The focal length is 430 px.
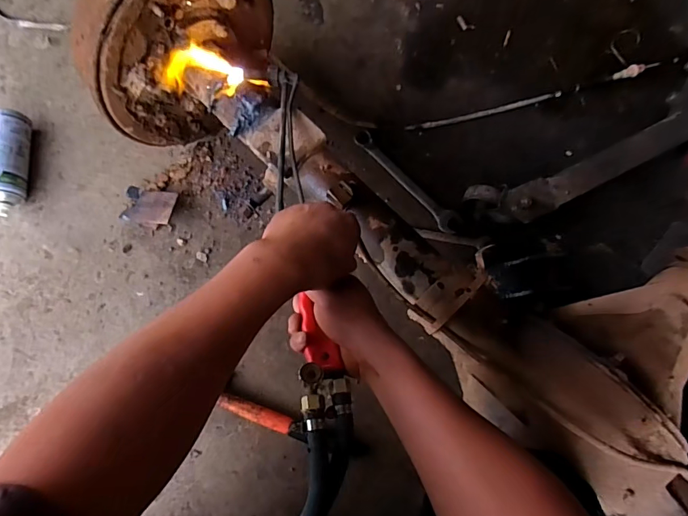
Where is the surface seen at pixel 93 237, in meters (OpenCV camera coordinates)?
(-0.443, -0.034, 0.759)

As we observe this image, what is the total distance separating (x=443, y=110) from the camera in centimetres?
80.9

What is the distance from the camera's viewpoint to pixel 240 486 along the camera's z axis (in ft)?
2.151

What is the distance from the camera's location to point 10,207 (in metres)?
0.743

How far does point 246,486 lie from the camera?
2.153ft

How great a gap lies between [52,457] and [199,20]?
1.909 feet

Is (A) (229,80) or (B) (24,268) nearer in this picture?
(A) (229,80)

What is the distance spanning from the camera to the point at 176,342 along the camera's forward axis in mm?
288

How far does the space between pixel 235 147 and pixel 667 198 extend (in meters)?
0.775

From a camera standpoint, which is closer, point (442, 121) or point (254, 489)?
point (254, 489)

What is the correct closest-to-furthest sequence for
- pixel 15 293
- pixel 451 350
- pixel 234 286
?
pixel 234 286
pixel 451 350
pixel 15 293

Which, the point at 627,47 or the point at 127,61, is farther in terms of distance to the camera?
the point at 627,47

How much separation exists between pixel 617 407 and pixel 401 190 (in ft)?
1.561

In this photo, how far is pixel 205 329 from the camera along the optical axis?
0.299m

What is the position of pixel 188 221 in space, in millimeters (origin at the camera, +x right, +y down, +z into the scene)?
(-278, -64, 769)

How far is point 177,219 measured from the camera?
2.523 ft

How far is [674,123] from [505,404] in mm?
599

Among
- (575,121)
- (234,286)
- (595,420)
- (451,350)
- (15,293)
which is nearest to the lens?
(234,286)

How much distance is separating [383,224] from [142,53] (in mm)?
399

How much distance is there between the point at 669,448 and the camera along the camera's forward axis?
0.418 metres

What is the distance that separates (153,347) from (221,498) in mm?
493

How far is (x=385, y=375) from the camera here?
38.2 cm

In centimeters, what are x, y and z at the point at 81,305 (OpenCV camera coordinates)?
(-45.2, 8.4, 73.0)
